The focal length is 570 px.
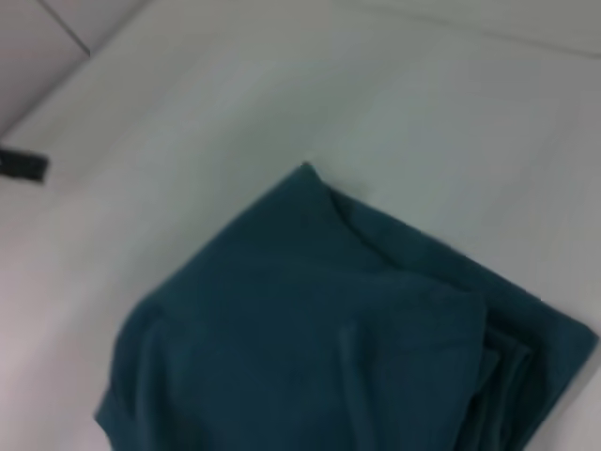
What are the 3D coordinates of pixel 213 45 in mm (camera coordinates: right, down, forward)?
(-104, -206, 644)

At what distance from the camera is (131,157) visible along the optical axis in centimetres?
58.9

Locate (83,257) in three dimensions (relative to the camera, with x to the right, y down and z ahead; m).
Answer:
(-0.205, 0.027, 0.526)

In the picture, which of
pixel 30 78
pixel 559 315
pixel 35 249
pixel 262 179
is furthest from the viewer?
pixel 30 78

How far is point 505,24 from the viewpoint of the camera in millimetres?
462

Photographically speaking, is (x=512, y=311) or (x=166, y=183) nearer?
(x=512, y=311)

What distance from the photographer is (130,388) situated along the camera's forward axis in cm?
40.0

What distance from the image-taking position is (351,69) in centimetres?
51.4

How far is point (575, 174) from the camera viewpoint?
0.362m

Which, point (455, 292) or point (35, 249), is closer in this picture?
point (455, 292)

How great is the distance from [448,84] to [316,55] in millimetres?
149

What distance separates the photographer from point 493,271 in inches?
13.70

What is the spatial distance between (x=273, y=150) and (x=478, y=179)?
0.604 feet

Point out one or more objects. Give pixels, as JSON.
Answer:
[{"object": "folded shirt", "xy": [329, 339]}]

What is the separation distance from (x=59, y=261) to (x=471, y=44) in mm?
415

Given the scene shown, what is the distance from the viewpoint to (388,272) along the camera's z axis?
37.2 centimetres

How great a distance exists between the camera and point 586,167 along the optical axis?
0.362 meters

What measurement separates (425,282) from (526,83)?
0.589 feet
